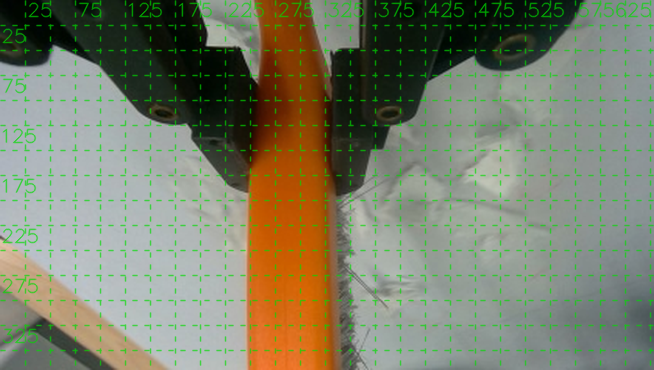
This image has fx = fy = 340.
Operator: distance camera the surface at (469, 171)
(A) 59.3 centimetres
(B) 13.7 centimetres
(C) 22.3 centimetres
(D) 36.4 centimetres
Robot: (C) 22.3 centimetres
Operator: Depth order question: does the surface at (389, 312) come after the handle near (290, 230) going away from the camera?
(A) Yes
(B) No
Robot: (A) Yes
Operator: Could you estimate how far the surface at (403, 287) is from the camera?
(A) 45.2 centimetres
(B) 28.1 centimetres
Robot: (B) 28.1 centimetres
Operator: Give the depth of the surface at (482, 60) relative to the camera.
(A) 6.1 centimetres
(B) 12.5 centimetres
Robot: (A) 6.1 centimetres
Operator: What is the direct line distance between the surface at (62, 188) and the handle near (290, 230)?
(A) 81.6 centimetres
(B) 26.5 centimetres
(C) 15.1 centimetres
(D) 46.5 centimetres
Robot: (B) 26.5 centimetres
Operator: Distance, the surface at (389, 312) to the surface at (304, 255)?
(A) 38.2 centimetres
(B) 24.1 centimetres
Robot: (B) 24.1 centimetres
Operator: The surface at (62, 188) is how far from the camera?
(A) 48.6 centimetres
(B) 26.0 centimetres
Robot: (B) 26.0 centimetres
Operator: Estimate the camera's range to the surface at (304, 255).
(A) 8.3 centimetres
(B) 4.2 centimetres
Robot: (A) 8.3 centimetres
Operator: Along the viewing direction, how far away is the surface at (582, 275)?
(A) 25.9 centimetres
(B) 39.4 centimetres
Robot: (A) 25.9 centimetres
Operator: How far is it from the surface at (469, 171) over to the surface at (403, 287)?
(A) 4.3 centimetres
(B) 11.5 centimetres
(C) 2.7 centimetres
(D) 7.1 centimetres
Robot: (B) 11.5 centimetres
